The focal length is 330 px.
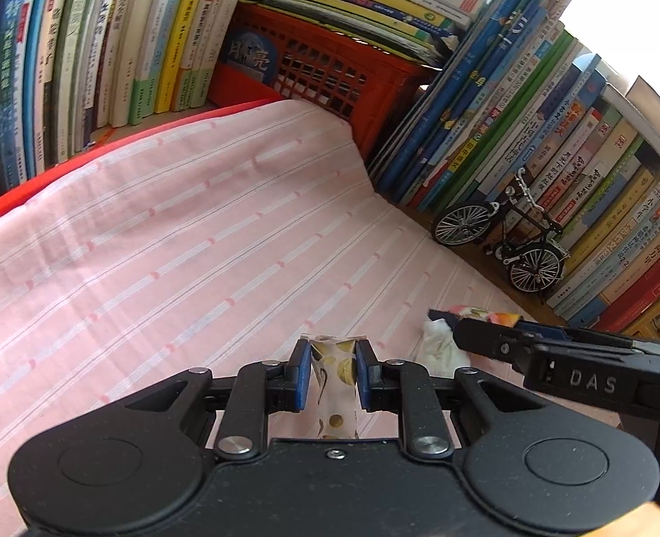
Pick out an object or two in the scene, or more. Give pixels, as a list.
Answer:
- clear gold-dotted wrapper (338,388)

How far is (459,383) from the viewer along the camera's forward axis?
0.09 m

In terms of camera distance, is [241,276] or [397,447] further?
[241,276]

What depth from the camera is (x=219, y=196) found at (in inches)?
9.45

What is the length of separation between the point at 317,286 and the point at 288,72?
0.24 meters

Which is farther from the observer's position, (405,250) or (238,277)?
(405,250)

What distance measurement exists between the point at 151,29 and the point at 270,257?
9.54 inches

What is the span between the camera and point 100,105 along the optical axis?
0.24 m

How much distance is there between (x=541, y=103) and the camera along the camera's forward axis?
243 mm

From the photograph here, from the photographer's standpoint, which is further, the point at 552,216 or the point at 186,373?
the point at 552,216

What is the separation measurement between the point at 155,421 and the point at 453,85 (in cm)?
32.2

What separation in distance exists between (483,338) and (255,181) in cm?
20.6

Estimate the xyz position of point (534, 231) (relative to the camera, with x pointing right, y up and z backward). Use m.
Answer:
(0.218, 0.040, -0.308)

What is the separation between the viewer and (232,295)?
0.20 m

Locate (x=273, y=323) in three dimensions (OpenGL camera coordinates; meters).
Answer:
(-0.034, -0.033, -0.199)

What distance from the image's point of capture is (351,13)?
0.810 feet

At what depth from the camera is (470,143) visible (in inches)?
11.57

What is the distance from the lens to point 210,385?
91 millimetres
